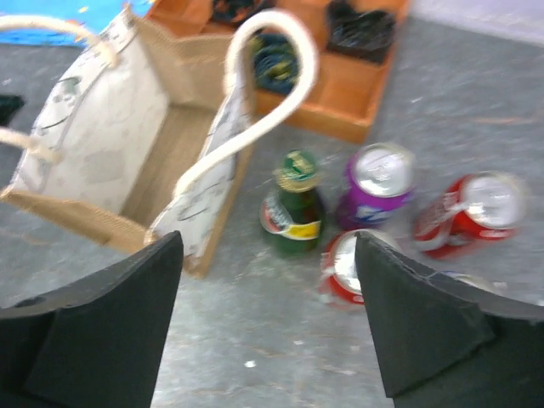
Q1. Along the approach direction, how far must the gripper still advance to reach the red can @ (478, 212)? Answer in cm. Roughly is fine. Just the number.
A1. 9

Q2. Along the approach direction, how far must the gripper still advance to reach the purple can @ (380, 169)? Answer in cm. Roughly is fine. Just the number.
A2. 13

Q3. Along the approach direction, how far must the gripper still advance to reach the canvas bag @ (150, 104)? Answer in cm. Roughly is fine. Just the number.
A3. 26

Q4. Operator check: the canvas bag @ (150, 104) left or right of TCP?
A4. left

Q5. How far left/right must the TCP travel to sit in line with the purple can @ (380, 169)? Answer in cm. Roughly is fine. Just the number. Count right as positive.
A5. +10

